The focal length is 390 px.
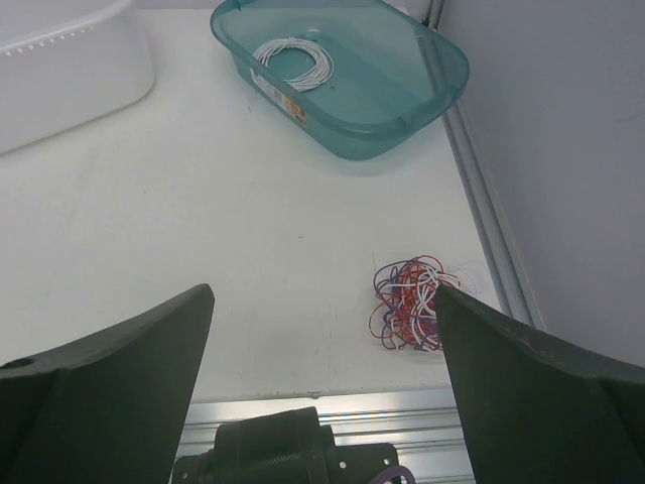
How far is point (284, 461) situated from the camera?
232 millimetres

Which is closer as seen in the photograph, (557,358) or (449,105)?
(557,358)

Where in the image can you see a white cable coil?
[294, 61]

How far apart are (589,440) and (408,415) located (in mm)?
351

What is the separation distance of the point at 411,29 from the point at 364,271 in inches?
15.42

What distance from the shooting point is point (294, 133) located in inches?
22.43

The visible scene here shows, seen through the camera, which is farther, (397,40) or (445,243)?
(397,40)

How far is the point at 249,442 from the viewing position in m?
0.237

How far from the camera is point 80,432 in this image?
0.223 ft

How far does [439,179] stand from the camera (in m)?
0.534

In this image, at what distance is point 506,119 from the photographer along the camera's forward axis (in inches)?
21.24

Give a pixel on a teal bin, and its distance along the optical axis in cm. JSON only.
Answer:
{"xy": [443, 61], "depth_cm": 57.3}

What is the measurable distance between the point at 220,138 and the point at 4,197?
0.930 ft

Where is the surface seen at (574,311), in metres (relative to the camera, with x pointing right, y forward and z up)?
(0.266, 0.413, -0.068)

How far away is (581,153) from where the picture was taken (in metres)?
0.403

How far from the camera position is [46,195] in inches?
19.76

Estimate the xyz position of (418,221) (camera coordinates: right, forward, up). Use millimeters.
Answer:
(121, 499, 33)

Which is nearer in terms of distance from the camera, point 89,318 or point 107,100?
point 89,318

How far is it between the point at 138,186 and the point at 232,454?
395 mm
